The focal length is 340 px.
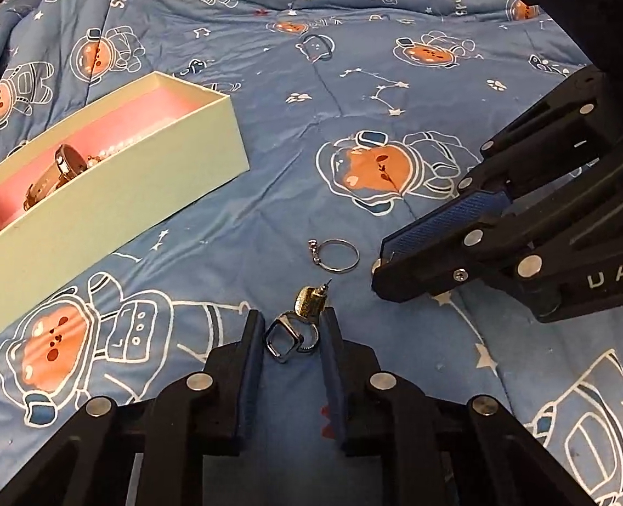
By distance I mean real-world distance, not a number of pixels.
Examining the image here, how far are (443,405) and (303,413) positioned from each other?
0.044 metres

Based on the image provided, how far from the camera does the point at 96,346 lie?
120 millimetres

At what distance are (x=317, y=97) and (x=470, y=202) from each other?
0.618 ft

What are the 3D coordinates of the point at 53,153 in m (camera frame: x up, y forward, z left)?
(0.084, 0.219, 0.224)

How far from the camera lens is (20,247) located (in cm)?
12.2

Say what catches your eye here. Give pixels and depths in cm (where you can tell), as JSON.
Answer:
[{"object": "pale green box", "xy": [103, 214], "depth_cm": 14.8}, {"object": "thin silver ring", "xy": [336, 255]}, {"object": "gold earring", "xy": [311, 301], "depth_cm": 12.7}, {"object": "bedspread", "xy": [350, 55], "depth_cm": 31.8}]

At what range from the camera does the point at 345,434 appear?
7.1 centimetres

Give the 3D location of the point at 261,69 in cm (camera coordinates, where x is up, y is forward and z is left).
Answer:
(19.6, 32.1, 5.2)

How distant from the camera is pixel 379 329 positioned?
11.8 cm

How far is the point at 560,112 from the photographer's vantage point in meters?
0.104

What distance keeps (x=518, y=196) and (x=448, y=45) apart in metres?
0.306

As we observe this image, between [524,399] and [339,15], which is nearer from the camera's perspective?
[524,399]

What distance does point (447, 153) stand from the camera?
7.60 inches

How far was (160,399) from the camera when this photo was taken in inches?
2.81

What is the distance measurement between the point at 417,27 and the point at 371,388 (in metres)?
0.437

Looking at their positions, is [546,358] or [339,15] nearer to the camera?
[546,358]

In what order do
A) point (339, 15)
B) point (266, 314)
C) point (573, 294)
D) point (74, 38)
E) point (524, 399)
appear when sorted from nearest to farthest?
point (573, 294), point (524, 399), point (266, 314), point (74, 38), point (339, 15)

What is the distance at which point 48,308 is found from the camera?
135 mm
